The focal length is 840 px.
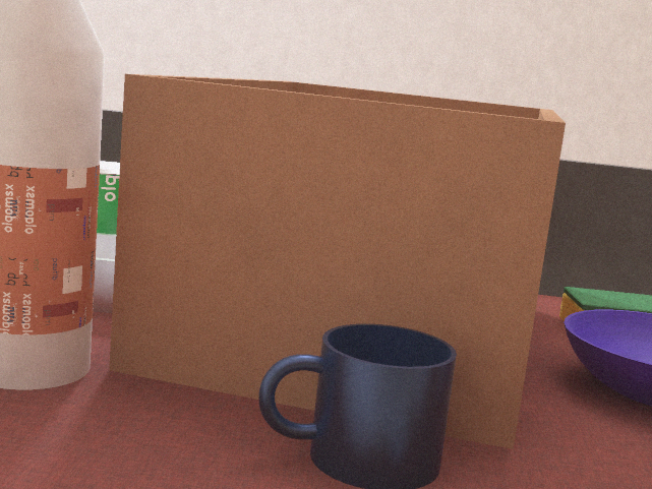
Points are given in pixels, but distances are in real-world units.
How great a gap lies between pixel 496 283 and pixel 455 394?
0.083m

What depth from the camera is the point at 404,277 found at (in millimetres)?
567

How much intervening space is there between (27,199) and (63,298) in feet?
0.242

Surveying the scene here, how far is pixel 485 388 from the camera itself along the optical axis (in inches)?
22.35

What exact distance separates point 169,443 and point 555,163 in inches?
11.78

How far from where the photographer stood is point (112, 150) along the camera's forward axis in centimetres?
113.4

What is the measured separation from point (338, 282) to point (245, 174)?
0.098 meters

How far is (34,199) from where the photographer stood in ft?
1.825

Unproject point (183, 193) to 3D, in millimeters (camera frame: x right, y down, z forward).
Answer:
(-100, -36, 595)

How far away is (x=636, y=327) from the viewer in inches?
30.74

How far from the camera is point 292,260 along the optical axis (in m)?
0.584

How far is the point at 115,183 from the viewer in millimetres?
901

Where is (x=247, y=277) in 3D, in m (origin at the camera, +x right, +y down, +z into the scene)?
(-0.055, 0.023, 0.594)

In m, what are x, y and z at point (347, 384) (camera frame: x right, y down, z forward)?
(0.012, 0.081, 0.489)

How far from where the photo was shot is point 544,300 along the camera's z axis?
0.990 metres

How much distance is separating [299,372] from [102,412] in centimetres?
13.7

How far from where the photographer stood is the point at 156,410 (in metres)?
0.572

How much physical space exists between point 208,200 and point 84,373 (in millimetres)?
159
